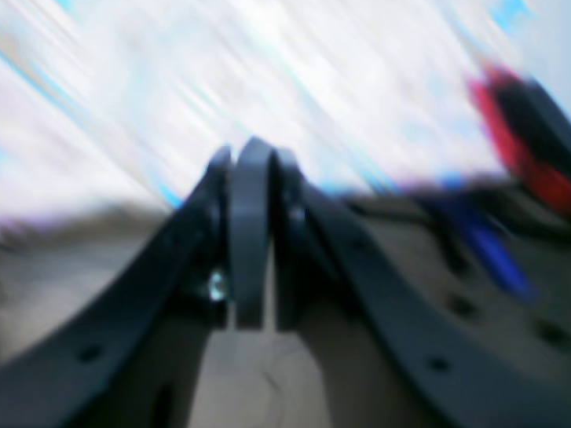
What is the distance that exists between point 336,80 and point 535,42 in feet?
0.504

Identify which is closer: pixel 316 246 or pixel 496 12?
pixel 316 246

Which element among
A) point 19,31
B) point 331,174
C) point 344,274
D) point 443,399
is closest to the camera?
point 443,399

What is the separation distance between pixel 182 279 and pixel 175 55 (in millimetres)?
137

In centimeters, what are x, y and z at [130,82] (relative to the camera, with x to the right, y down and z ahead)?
(-6.5, -5.5, 17.6)

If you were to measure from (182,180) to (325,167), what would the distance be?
0.074 metres

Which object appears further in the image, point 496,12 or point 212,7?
point 496,12

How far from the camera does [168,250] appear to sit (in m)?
0.079

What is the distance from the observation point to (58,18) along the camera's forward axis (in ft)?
0.530

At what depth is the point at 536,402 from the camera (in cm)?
5.4

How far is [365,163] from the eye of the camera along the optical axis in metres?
0.232

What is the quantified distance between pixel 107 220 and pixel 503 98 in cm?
22.7

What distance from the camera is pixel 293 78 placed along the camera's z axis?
20.9 cm

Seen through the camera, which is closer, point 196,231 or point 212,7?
point 196,231

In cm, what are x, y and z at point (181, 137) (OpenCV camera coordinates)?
(-4.6, -3.4, 18.7)

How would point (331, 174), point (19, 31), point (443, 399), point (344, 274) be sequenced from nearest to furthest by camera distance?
point (443, 399) → point (344, 274) → point (19, 31) → point (331, 174)

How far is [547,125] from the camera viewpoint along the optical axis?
242mm

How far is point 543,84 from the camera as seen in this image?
11.37 inches

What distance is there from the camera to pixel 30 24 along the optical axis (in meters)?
0.157

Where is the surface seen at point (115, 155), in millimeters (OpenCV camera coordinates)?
(-71, -24, 176)

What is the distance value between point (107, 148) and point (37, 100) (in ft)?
0.104

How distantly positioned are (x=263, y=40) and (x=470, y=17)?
0.135m

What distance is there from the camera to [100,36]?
16.9cm
